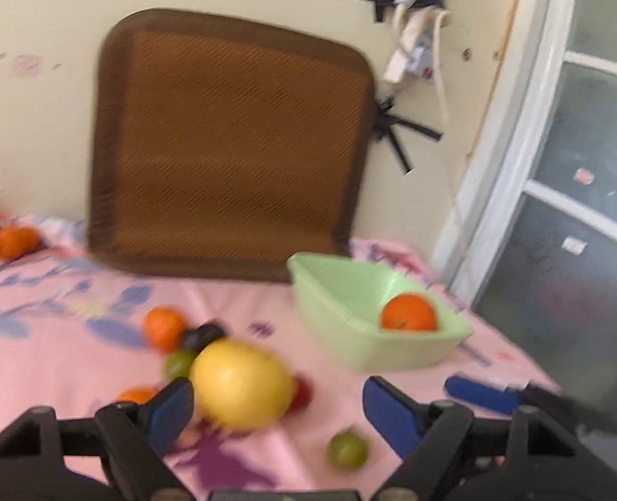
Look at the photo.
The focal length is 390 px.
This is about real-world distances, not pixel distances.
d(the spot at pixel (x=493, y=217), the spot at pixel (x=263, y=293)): 474 millimeters
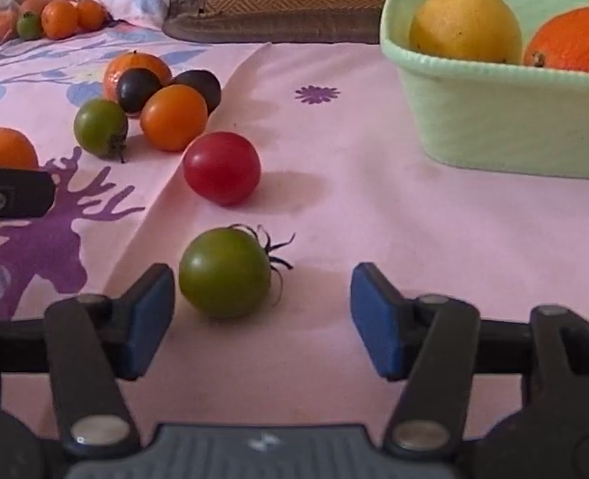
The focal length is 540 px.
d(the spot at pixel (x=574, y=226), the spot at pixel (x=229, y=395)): 141 millimeters
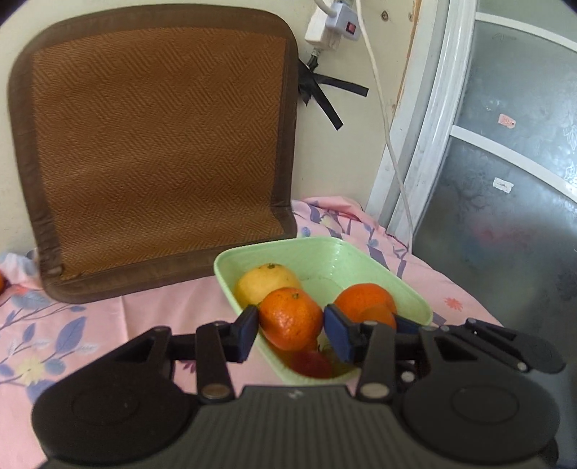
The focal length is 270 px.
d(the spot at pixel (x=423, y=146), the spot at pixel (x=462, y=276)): 278 millimeters
